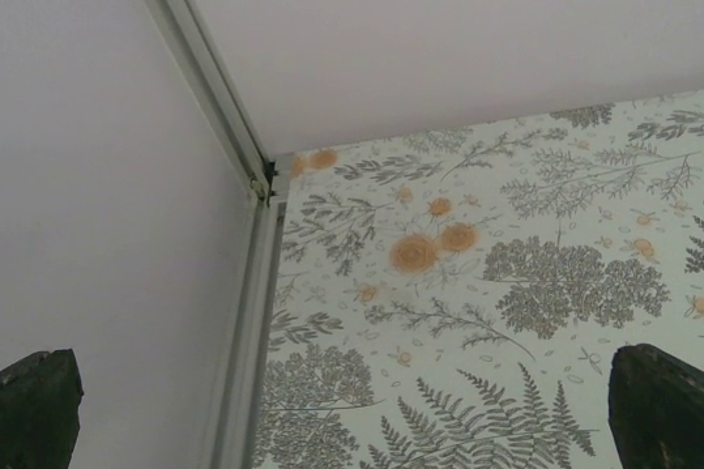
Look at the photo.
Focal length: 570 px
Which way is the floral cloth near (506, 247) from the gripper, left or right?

Right

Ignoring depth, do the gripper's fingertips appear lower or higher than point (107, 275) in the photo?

Lower

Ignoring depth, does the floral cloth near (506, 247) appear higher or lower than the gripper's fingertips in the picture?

Higher

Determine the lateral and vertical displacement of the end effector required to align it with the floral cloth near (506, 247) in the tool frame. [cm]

13.8 centimeters to the right and 17.8 centimeters down

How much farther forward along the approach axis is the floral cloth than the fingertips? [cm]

32.4 centimeters

